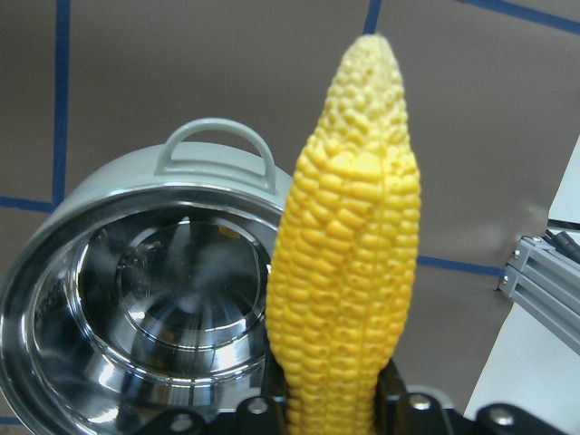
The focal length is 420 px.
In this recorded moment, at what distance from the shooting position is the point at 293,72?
35.7cm

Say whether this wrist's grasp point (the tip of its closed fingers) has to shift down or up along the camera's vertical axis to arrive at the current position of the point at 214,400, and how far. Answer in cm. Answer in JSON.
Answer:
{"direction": "down", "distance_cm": 10.3}

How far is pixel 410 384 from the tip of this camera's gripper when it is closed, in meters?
0.38

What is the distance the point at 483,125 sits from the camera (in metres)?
0.40

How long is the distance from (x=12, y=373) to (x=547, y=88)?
0.49 meters

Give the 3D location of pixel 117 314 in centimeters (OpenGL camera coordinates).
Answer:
(-15.0, -8.3, -35.6)

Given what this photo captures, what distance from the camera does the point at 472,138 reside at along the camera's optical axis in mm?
399

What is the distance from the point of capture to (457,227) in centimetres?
42.9

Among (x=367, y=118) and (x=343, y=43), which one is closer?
(x=367, y=118)

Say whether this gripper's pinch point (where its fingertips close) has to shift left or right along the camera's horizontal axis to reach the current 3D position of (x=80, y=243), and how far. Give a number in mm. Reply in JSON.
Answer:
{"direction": "left", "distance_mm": 143}

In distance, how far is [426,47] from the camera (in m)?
0.36

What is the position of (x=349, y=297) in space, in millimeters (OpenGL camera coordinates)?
(15, -22, -116)

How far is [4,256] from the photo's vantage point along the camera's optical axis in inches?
14.71

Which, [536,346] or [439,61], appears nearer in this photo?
[439,61]

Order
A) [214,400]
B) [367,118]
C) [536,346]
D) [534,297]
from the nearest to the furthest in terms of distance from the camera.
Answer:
[367,118]
[214,400]
[534,297]
[536,346]

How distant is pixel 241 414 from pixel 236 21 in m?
0.31

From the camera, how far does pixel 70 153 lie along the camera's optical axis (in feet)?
1.16

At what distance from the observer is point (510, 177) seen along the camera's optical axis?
41.8cm

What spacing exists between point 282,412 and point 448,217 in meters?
0.35

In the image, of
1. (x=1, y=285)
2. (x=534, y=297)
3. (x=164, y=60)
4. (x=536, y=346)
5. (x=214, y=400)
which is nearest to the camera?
(x=1, y=285)

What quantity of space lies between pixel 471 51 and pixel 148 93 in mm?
283

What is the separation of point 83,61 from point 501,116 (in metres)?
0.37

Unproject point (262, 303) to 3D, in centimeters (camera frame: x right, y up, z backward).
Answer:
(-2.9, -7.9, -38.1)

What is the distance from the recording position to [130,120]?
0.35 metres

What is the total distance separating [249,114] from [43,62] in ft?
0.54

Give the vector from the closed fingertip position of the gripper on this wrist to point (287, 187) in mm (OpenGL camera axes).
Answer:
(-16, 79, -127)

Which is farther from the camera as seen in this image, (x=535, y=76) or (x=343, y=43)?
(x=535, y=76)
